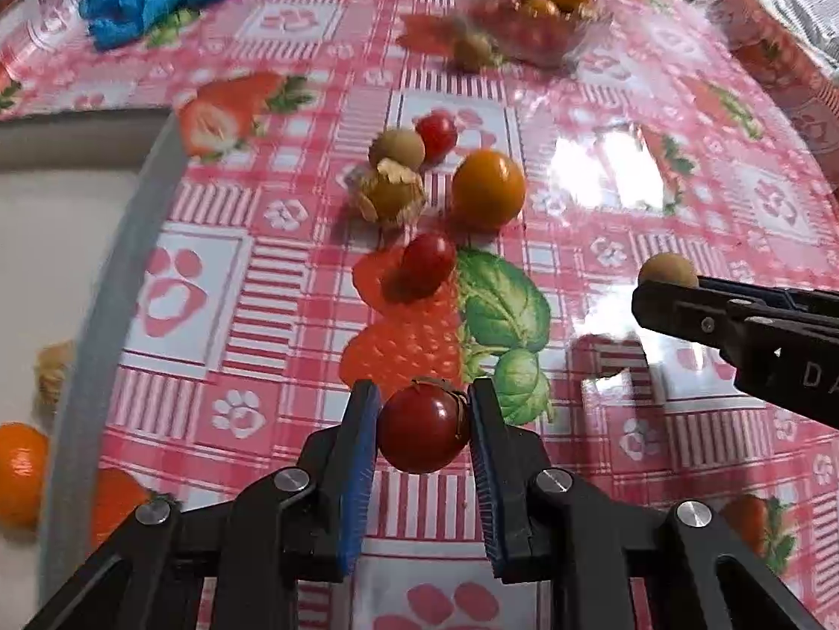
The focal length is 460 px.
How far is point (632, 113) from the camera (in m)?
0.294
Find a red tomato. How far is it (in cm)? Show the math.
Pixel: (429, 257)
Edge pixels: (402, 290), (447, 238)
Apparent size = sqrt((447 - 402)^2 + (290 - 238)^2) = 69 px
True size ≈ 2.9 cm
Depth = focal length * true size / apparent size = 460 * 2.9 / 69 = 19.3 cm
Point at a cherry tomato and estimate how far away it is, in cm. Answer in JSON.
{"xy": [425, 418], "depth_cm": 10.4}
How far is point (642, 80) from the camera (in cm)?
32.9
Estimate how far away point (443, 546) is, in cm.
13.7
